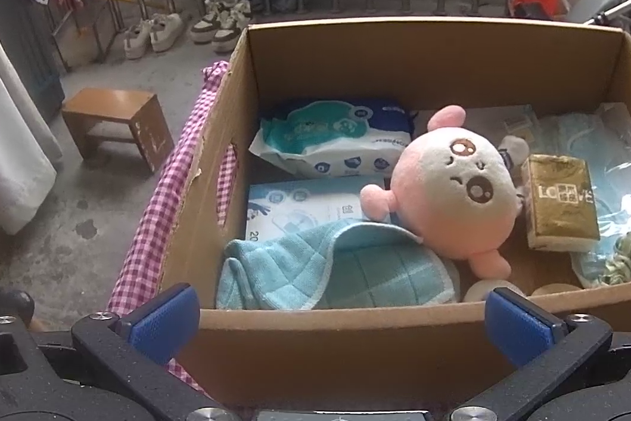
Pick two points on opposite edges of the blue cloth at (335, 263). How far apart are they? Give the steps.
Physical size ≈ 13.8 cm
Endpoints: (222, 268), (441, 260)
Size in the image = sqrt((441 - 222)^2 + (268 - 260)^2) = 219 px
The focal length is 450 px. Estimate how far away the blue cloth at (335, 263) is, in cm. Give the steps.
Depth = focal length * physical size / size in the image = 450 * 13.8 / 219 = 28.4 cm
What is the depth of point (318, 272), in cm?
27.4
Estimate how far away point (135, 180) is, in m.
1.075
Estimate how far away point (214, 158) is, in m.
0.275
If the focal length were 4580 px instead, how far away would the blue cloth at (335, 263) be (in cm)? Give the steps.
Depth = focal length * physical size / size in the image = 4580 * 13.8 / 219 = 288.6 cm
